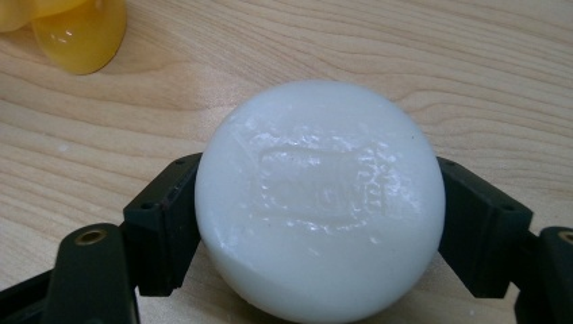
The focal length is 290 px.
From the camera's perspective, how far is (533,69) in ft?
0.414

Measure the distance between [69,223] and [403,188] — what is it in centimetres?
11.2

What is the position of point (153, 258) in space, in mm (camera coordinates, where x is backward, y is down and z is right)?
(-66, 22, -30)

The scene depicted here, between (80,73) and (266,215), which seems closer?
(266,215)

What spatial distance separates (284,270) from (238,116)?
3.9 centimetres

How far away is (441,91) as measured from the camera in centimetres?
12.2

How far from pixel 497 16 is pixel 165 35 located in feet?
0.502

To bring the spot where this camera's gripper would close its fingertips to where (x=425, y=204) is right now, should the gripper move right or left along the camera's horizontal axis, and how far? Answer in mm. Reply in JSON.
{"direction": "right", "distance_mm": 23}

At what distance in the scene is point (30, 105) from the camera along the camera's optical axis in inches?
4.72

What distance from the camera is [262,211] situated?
0.222 ft

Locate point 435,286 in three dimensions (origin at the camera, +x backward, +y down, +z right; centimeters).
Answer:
(-9.8, 4.2, 5.0)

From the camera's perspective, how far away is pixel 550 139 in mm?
115

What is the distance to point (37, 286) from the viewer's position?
0.193ft

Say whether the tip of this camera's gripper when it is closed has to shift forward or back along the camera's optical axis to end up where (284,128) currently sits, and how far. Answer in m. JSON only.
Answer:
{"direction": "back", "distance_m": 0.040}

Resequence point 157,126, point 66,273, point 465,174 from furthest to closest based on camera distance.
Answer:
point 157,126
point 465,174
point 66,273

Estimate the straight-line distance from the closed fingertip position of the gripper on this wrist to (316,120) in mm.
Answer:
43

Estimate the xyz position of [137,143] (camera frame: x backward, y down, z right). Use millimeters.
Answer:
(-114, -7, -58)

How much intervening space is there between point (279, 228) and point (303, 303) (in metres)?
0.016

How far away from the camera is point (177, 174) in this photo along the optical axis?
0.261 feet

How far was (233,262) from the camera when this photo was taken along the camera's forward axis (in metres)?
0.066

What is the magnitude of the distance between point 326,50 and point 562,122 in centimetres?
10.0

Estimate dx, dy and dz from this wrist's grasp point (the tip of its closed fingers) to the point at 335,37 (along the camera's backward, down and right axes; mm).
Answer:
(-19, -62, 13)

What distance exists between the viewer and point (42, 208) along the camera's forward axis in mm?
106

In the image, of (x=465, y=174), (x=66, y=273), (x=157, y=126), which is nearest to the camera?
(x=66, y=273)

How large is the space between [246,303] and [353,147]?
2.50 inches

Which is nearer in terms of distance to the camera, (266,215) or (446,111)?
(266,215)
